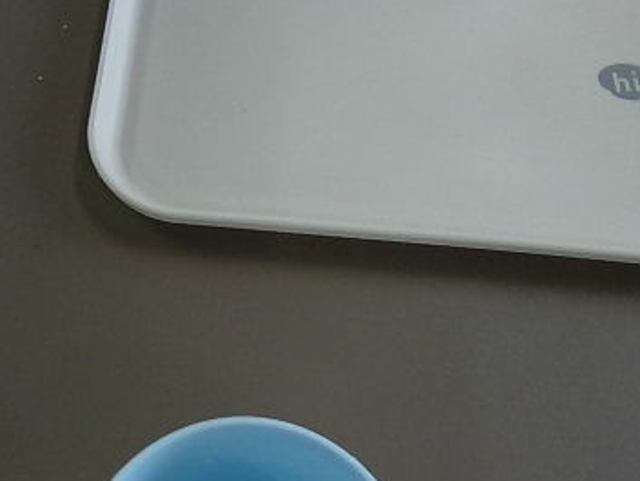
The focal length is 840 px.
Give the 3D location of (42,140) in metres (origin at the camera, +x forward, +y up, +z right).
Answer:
(0.302, 0.037, -0.102)

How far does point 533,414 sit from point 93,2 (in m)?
0.225

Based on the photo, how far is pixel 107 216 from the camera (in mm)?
294

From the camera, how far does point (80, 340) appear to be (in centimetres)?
27.5

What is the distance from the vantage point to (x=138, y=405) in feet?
0.883

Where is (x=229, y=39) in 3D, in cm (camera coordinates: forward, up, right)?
(32.9, 7.9, -3.5)

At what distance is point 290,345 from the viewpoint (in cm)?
28.4

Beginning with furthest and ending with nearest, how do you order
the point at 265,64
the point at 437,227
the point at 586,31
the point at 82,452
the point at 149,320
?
the point at 586,31, the point at 265,64, the point at 437,227, the point at 149,320, the point at 82,452

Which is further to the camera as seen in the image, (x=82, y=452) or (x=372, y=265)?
(x=372, y=265)

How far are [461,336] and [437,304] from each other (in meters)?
0.014

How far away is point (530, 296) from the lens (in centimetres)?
30.2

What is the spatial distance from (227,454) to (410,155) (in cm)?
15.5

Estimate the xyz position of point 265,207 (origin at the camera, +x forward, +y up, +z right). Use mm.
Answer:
(302, 12, -20)

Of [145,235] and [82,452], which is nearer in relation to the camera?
[82,452]

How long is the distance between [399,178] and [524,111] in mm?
57

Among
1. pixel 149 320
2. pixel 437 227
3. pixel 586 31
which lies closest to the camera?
pixel 149 320

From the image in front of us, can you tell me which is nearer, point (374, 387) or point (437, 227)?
point (374, 387)

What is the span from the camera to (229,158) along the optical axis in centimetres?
30.8

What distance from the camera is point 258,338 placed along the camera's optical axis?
0.930 feet

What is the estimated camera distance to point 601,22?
1.153 feet

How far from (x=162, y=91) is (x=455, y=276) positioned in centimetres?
12.8

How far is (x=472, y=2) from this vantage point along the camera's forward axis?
1.143 ft

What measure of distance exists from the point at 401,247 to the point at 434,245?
0.038 feet
